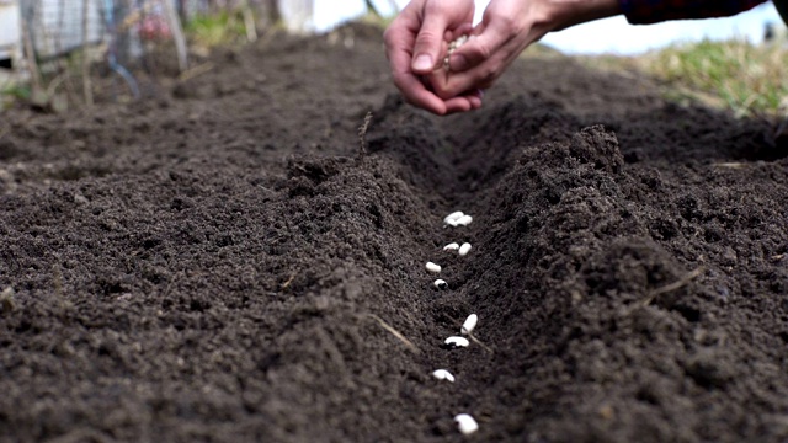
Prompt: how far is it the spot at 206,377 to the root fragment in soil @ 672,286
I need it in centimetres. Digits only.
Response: 36.0

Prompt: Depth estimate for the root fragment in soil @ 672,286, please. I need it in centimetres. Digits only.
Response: 87.5

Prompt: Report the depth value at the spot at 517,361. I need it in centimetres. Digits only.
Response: 88.5

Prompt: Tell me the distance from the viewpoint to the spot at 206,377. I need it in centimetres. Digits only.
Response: 84.2

